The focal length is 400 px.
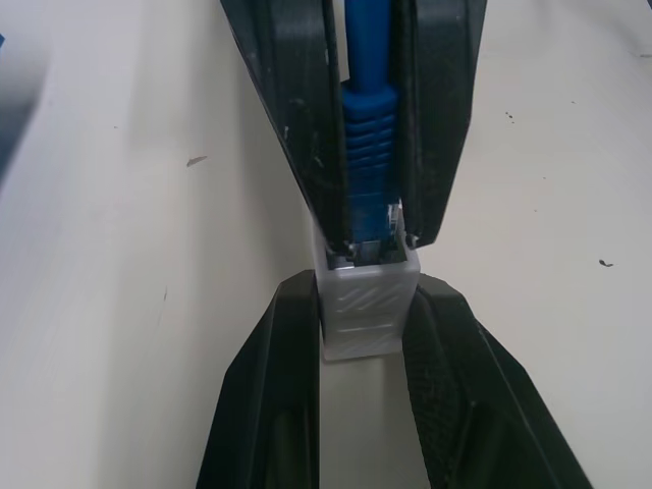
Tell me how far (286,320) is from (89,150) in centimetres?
10.7

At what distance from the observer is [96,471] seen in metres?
0.095

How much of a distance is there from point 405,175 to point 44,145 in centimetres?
13.4

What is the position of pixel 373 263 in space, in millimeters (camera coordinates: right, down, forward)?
(9, 3, 78)

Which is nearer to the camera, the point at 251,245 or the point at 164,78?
the point at 251,245

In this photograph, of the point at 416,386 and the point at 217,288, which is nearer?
the point at 416,386

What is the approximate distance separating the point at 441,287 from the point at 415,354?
0.015 metres

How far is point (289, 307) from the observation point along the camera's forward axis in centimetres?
7.6

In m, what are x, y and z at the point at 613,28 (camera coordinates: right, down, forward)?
(0.108, -0.082, 0.149)

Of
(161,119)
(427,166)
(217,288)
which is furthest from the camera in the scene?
(161,119)

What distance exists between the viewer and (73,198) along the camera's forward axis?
12.7cm

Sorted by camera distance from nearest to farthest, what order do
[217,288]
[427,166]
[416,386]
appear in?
[427,166]
[416,386]
[217,288]

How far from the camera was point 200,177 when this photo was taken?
0.128 m

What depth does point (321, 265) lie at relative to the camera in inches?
3.12

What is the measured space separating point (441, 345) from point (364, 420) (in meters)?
0.037

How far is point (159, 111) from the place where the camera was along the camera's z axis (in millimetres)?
140

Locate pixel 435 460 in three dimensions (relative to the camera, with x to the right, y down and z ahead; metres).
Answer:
(0.019, 0.038, 0.070)

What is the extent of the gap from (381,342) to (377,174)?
1.71 inches

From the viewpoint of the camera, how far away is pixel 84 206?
0.413ft

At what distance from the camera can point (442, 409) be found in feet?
0.217

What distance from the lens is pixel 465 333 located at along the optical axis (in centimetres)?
7.0

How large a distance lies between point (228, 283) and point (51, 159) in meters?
0.080

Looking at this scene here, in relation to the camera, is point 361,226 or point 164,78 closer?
point 361,226
